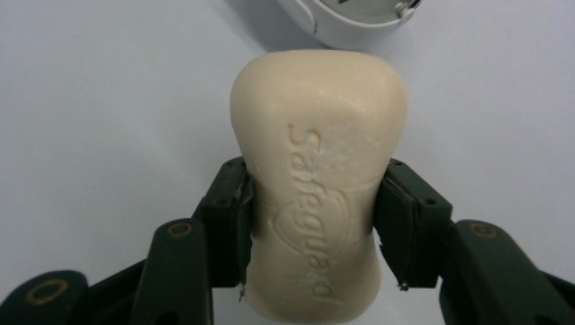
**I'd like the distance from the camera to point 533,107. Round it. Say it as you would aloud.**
Eight inches.

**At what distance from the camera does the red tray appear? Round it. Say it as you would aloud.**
Not in the image.

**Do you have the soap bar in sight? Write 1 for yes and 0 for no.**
1

